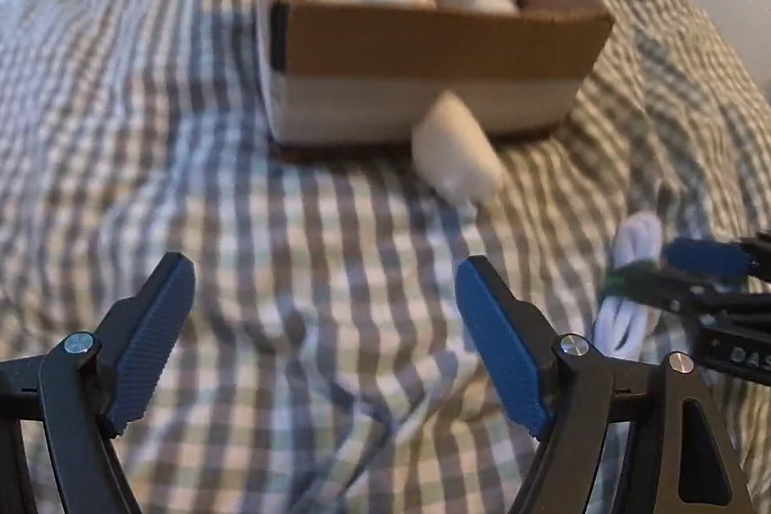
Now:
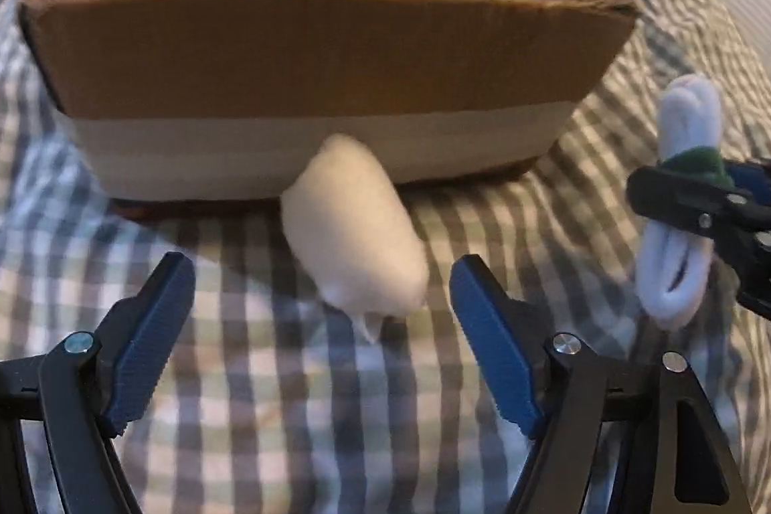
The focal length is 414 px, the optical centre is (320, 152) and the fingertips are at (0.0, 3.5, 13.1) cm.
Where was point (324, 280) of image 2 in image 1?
[443, 175]
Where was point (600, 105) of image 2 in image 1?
[598, 91]
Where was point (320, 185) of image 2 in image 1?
[439, 120]
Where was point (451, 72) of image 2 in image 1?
[506, 57]
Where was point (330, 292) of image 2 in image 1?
[449, 182]
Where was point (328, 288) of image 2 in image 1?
[447, 180]
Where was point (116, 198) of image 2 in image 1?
[288, 142]
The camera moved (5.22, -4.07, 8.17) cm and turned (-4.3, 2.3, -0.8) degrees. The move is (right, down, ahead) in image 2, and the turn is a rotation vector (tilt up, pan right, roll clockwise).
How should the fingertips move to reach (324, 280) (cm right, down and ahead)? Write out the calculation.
In image 1: (443, 175)
Lens distortion: small
Without the rotation = (443, 175) rotated by (4.3, -2.3, 0.8) degrees = (425, 145)
Disparity in y = 145 − 280 = -135 px
Pixels from centre = 145 − 152 = -7 px
Depth = (focal length × move down − pixels from centre × move ahead) / disparity = (414 × (-4.07) − (-7) × 8.17) / (-135) = (-1684.98 − (-57.19)) / (-135) = -1627.79 / (-135) = 12.1 cm
Right of the camera = (x − centre x) × depth / focal length = (324 − 320) × 12.1 / 414 = 0.1 cm
Down from the camera = (y − centre y) × depth / focal length = (280 − 152) × 12.1 / 414 = 3.7 cm
From the fingertips = (right, down, depth) − fingertips = (0.1, 3.7, 12.1) − (0.0, 3.5, 13.1) = (0.1, 0.2, -1.0) cm
Between the fingers? yes
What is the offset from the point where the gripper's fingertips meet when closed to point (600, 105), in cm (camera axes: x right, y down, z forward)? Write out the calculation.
In image 1: (598, 91)
Lens distortion: too large to triangulate
Depth ≈ 20.3 cm
Right of the camera ≈ 16.6 cm
Down from the camera ≈ -2.8 cm
From the fingertips = (right, down, depth) − fingertips = (16.6, -2.8, 20.3) − (0.0, 3.5, 13.1) = (16.6, -6.3, 7.2) cm
Between the fingers? no
